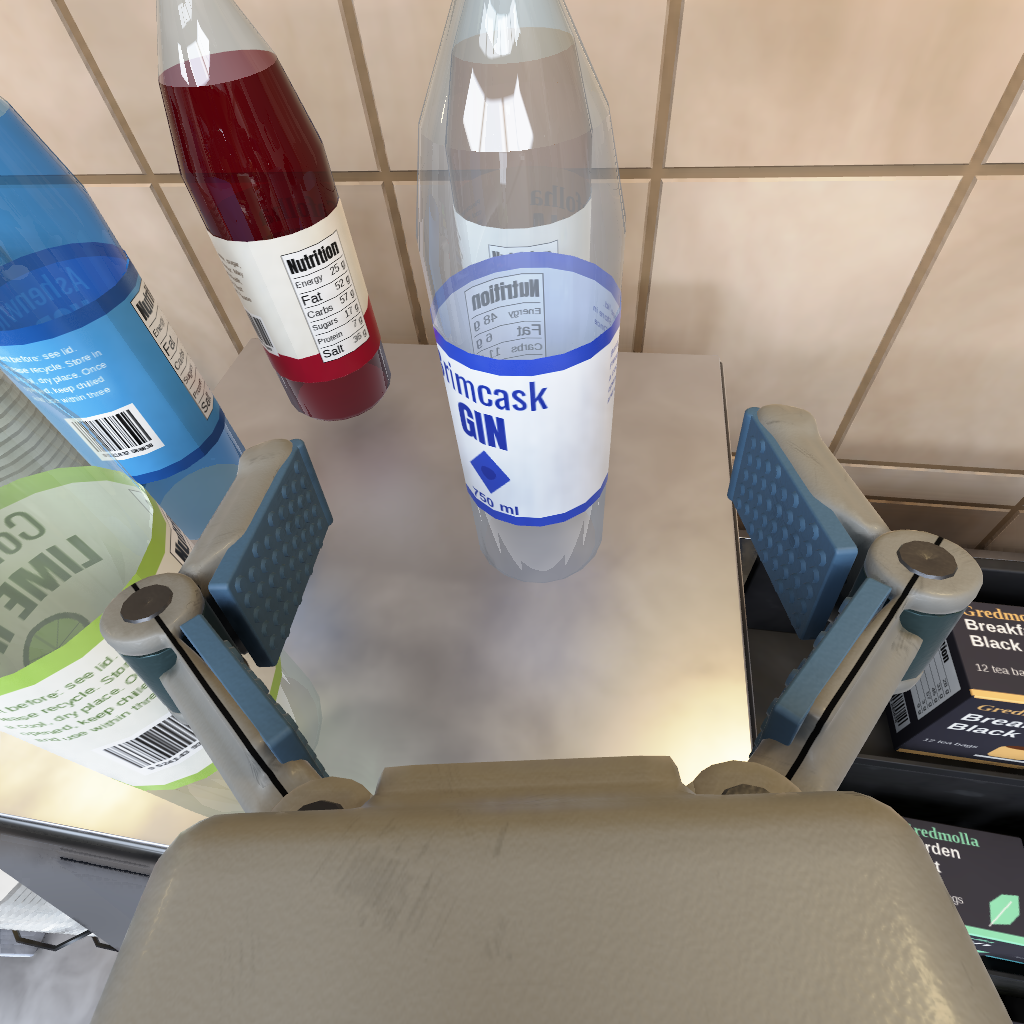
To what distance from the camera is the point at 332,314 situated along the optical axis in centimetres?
37.4

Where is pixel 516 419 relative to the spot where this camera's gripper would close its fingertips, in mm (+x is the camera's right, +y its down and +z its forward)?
(-1, -26, 97)

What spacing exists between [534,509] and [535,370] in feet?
0.268

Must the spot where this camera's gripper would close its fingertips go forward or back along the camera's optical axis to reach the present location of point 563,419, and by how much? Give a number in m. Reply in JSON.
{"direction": "forward", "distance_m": 0.099}

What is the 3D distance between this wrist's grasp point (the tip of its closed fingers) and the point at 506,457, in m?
0.117

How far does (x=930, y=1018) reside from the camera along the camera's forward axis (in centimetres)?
4.1

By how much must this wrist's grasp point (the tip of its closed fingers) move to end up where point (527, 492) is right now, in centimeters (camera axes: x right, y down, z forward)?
(0.4, 0.2, 13.2)

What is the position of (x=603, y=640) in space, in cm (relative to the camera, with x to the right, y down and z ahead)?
(4.9, 6.9, 31.2)

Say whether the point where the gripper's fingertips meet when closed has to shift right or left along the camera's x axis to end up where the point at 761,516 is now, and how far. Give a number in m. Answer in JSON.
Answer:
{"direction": "right", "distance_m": 0.048}

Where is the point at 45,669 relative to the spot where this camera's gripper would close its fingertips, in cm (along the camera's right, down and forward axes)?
(-12.4, 5.2, 1.6)

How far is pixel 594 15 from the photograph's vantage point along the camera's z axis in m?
0.400

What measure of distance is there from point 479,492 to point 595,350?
9.7 cm

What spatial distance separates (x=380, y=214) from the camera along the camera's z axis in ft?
1.757

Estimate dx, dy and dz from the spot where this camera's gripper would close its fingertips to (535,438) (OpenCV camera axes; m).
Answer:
(0.007, -0.019, 0.105)

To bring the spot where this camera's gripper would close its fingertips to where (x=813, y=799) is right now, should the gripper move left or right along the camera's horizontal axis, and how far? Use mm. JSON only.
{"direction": "right", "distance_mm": 25}

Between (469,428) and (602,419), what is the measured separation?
58mm

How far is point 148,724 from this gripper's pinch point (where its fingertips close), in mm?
153

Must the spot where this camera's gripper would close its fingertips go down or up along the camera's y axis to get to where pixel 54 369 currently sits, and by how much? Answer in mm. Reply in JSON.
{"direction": "up", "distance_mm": 54}

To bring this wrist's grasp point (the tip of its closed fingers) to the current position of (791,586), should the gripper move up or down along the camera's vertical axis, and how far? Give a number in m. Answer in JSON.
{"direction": "down", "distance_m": 0.025}

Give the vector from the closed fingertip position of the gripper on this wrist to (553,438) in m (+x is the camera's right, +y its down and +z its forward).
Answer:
(0.015, -0.020, 0.107)
